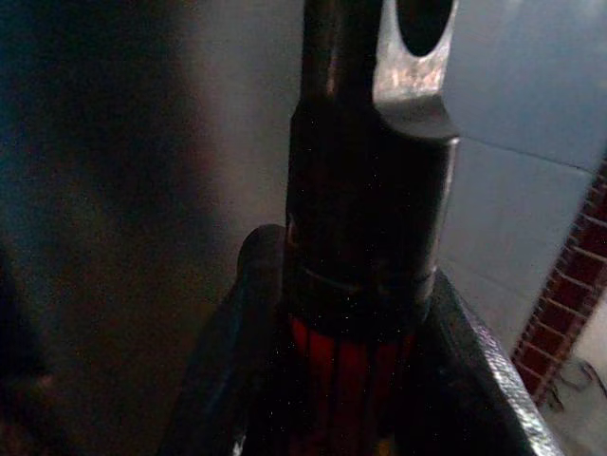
(1) i need the depth for the spot at <480, 273>
Solution: 0.715 metres
(2) i need the depth for the spot at <518, 28>
Solution: 0.572 metres
(3) i need the depth for the spot at <574, 293>
Solution: 0.600 metres
(4) i need the depth for the spot at <334, 441>
Solution: 0.065 metres
(5) i need the depth for the spot at <521, 155>
Solution: 0.615 metres
(6) i need the depth for the spot at <587, 132>
Solution: 0.544 metres
